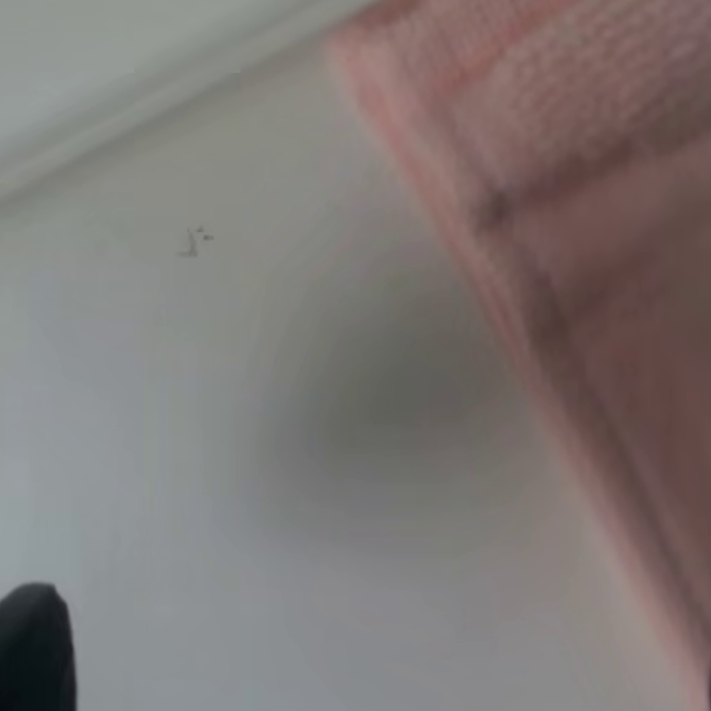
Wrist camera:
the pink towel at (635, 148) depth along approach from the fingertips (millimetres): 40
end effector centering move for the pink towel (millimetres): 36 to the right; 49 up
